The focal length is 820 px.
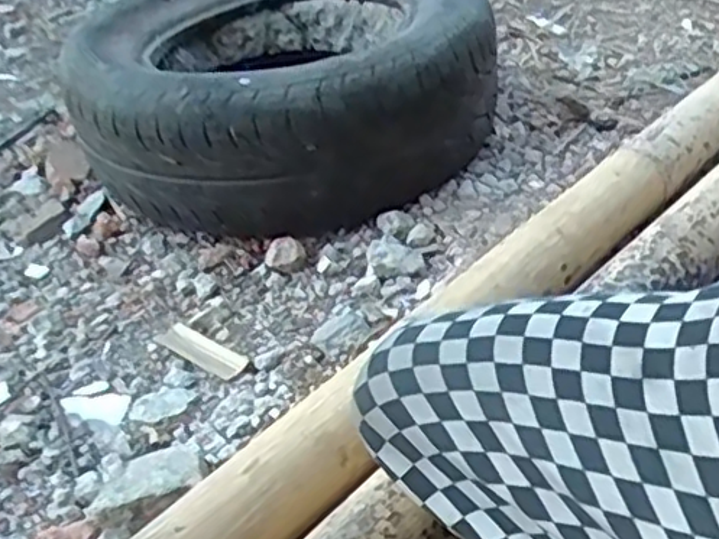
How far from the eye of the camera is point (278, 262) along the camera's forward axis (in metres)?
1.04

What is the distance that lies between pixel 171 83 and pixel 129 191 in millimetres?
165

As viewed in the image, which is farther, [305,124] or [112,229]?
[112,229]

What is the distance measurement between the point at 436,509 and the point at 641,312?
185 millimetres

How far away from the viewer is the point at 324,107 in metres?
0.99

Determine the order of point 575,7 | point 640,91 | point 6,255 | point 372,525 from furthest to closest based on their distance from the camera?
point 575,7
point 640,91
point 6,255
point 372,525

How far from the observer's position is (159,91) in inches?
39.19

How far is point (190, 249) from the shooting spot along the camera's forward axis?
1094 mm

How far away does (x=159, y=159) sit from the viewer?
104.1cm

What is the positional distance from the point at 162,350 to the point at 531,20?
3.485ft

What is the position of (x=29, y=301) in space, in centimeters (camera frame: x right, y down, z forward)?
(-39.3, 3.9, 102.8)

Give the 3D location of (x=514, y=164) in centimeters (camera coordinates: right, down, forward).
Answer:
(22.4, -15.2, 117.9)

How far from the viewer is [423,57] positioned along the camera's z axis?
1.04 metres

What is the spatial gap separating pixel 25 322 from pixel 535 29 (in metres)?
1.08

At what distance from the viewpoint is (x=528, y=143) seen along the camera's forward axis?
1.22 metres

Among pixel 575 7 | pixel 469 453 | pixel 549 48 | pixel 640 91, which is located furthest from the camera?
pixel 575 7

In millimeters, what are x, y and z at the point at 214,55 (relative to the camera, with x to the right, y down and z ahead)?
(-230, -344, 1373)

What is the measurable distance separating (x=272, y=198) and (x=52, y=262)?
30.0cm

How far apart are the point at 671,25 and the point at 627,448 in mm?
1330

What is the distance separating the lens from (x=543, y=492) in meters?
0.47

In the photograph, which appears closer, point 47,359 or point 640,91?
point 47,359

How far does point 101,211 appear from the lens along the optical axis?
3.878 ft

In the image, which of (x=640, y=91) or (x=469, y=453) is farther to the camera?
(x=640, y=91)
